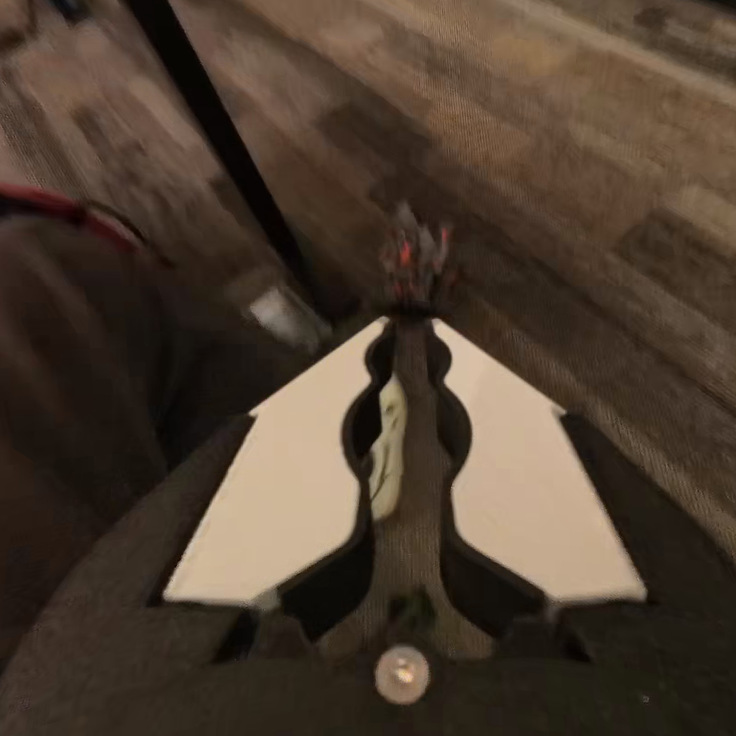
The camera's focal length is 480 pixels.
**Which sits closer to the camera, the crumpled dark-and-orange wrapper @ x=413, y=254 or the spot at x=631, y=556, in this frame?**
the spot at x=631, y=556

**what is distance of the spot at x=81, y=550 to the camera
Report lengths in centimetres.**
25.9 cm

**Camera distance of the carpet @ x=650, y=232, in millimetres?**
884 mm

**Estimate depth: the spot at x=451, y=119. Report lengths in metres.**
1.164 m

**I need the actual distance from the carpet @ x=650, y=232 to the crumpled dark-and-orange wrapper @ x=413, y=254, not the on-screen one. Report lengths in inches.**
19.1 in

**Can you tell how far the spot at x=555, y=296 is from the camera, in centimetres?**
87.3 cm

